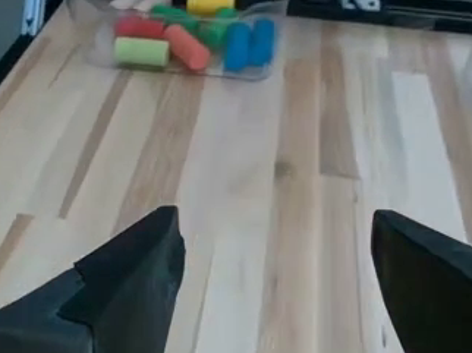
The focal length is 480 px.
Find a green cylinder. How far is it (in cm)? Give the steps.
Position in the image: (144, 53)
Opposite edges: (115, 49), (168, 54)
Apparent size = √((168 - 115)² + (54 - 49)²) = 53 px
Actual size ≈ 6.3 cm
Distance from the camera = focal length × actual size / apparent size = 480 × 6.3 / 53 = 57.1 cm
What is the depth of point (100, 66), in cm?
57.2
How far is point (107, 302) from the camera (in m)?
0.065
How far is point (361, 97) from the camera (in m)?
0.549
